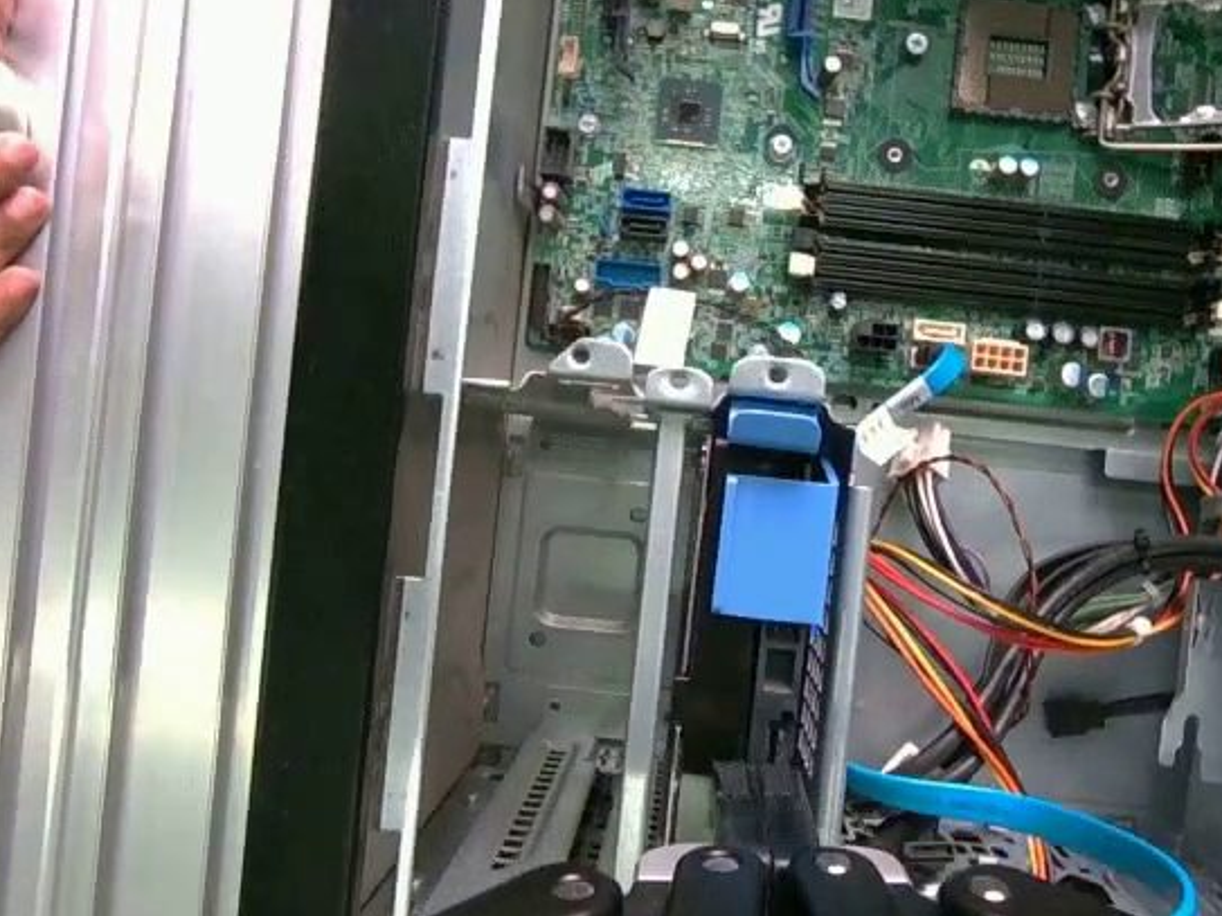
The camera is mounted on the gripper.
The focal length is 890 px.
1. Find the depth of the small square chip at pixel x=689, y=102. Measure in inches.
11.9 in
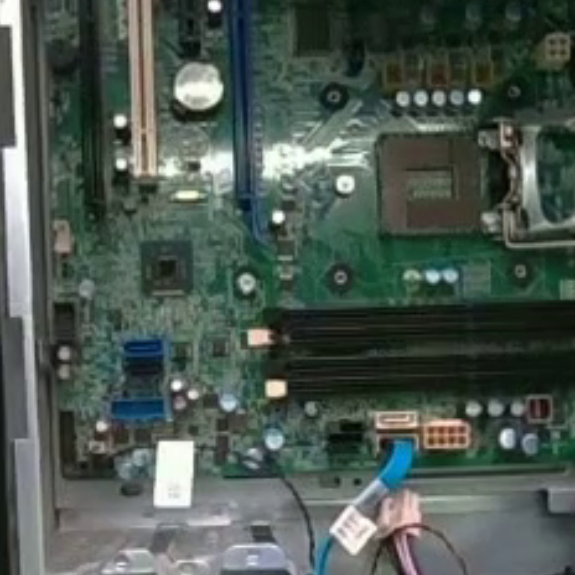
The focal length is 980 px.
2. Find the depth of the small square chip at pixel x=427, y=169. Measure in inches.
16.0 in
